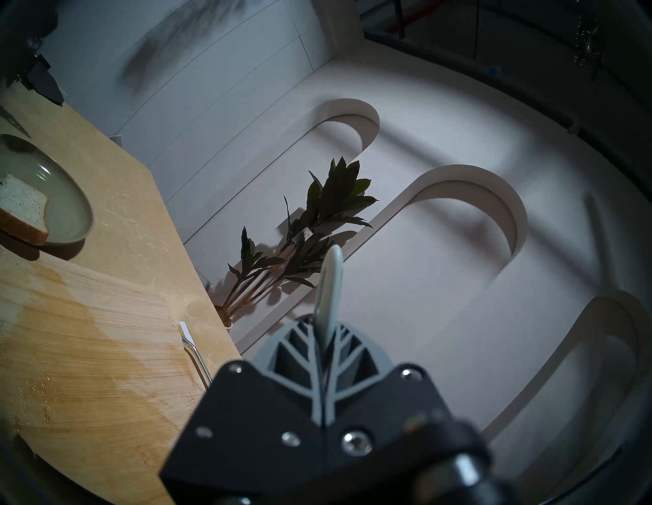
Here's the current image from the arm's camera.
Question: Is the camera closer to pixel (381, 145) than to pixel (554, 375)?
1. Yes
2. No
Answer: 2

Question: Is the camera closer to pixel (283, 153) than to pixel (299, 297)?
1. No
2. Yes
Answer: 1

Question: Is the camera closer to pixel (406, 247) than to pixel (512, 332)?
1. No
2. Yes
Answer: 1

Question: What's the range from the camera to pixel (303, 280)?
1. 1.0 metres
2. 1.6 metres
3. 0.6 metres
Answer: 2

